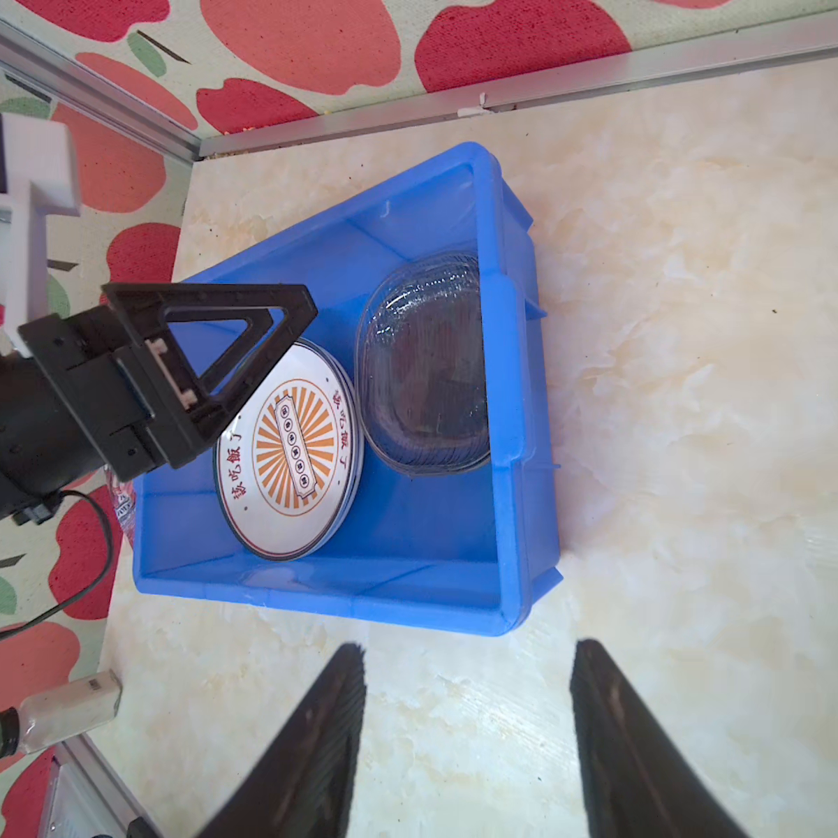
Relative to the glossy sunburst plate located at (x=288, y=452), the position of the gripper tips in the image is lower.
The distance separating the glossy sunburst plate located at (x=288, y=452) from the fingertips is 0.356 m.
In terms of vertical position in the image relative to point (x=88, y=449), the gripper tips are further down.
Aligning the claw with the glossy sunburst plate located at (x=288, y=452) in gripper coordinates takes 0.153 m to the left and 0.137 m down.
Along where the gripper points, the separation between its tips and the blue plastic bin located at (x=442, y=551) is 0.206 m.
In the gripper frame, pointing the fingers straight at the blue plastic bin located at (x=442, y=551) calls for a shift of 0.015 m to the left and 0.166 m down.
